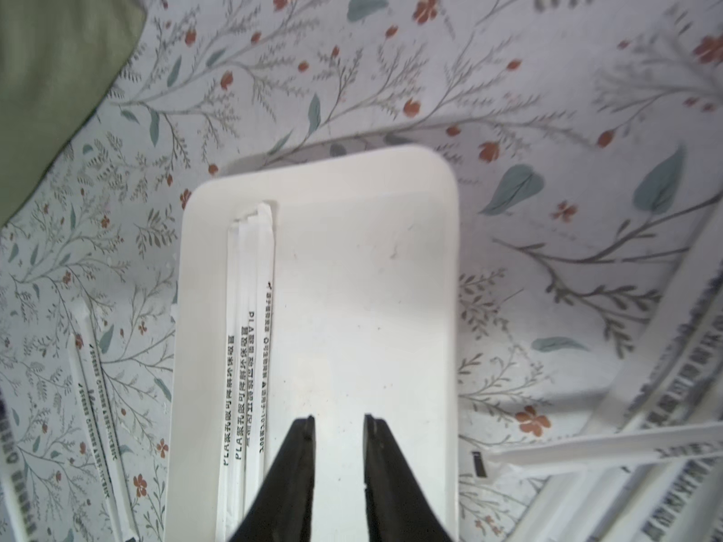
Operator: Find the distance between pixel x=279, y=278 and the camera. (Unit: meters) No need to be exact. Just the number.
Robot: 0.22
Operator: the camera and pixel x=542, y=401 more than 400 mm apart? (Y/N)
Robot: N.
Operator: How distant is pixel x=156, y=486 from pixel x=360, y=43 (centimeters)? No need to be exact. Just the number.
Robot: 38
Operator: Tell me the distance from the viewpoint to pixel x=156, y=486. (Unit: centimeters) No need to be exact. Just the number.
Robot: 26
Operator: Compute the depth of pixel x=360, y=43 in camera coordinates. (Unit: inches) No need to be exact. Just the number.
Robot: 8
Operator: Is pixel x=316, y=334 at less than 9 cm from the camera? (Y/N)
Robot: N.
